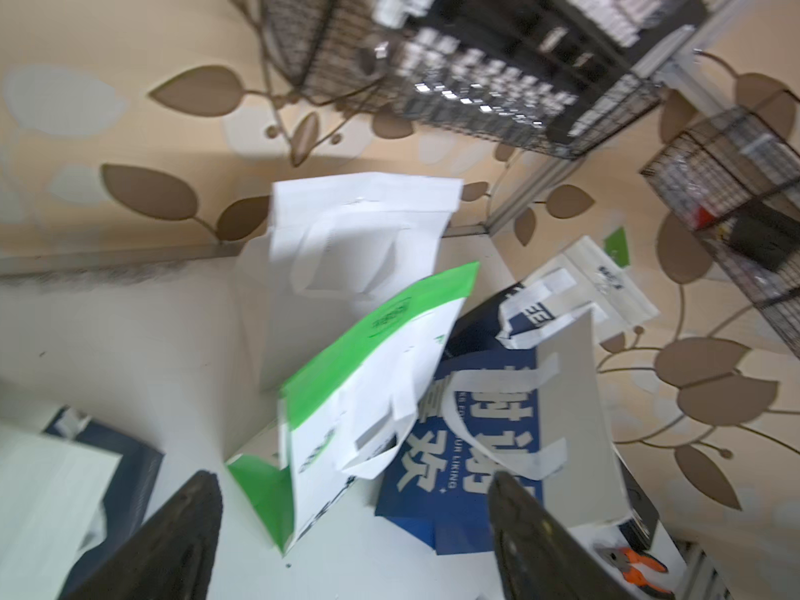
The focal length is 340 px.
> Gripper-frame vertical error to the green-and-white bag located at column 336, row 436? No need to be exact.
Down 112 millimetres.
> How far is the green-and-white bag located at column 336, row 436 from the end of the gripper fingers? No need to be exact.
~165 millimetres.
